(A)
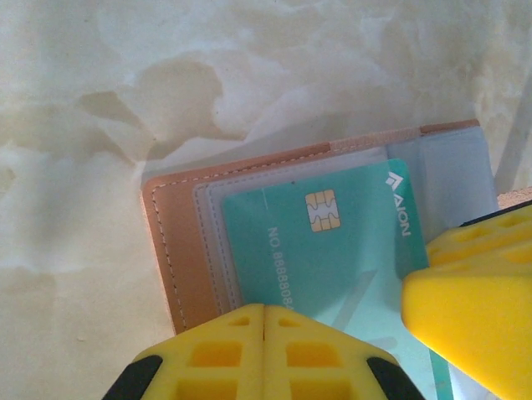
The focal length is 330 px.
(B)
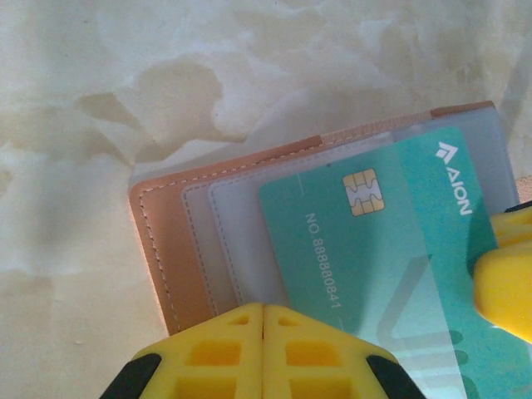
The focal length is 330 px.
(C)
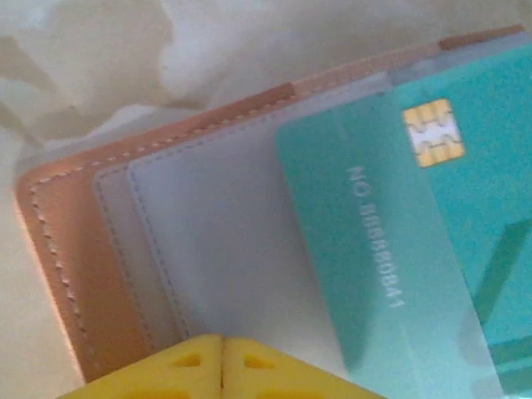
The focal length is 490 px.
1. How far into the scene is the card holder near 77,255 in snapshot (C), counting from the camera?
Roughly 8.6 cm.
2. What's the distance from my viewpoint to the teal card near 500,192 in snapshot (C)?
Approximately 8.8 cm.
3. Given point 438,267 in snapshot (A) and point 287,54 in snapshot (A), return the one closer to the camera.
That would be point 438,267 in snapshot (A).
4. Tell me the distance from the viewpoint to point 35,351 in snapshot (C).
It's about 8.3 cm away.
